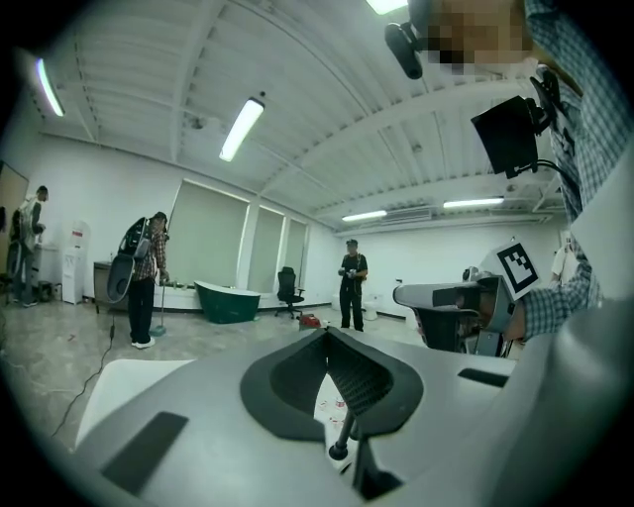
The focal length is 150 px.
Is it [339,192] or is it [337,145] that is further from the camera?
[339,192]

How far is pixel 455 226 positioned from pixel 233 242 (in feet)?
17.677

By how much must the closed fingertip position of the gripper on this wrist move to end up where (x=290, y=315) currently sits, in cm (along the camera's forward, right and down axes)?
(320.2, -69.1, 143.1)

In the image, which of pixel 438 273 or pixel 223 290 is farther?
pixel 438 273

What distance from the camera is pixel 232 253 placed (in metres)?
3.011

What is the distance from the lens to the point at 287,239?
4.004 metres

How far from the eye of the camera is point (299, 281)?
424.6 centimetres

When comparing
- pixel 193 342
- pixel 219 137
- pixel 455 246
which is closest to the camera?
pixel 193 342

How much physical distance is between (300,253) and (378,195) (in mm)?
2589

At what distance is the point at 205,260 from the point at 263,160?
2.250 meters

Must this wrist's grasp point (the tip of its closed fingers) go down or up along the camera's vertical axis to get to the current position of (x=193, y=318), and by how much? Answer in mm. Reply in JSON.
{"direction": "down", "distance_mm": 1112}

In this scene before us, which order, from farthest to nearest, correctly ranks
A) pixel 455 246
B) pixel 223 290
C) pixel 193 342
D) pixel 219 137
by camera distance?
1. pixel 455 246
2. pixel 223 290
3. pixel 219 137
4. pixel 193 342

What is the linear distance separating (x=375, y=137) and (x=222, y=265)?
3.617 metres

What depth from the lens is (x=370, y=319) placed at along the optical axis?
12.343 ft

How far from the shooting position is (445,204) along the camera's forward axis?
2286mm

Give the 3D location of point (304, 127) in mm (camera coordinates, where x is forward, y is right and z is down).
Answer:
(1678, -208, -1705)

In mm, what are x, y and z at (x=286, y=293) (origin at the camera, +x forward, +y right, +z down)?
(3470, -795, 996)

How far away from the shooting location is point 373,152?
78.38 inches

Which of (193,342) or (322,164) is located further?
(322,164)

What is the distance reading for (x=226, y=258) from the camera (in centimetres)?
291.5

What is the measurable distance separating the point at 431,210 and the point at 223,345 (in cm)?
503.8

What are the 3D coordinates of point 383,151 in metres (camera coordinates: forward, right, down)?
(1.934, 0.980, -1.558)

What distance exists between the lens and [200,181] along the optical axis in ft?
7.838

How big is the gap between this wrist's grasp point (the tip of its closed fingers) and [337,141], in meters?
2.224

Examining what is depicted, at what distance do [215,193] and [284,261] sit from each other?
2.331m

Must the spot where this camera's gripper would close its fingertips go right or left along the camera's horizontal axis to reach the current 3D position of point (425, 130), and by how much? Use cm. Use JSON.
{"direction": "right", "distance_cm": 138.3}

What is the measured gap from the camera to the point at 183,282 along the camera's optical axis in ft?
7.426
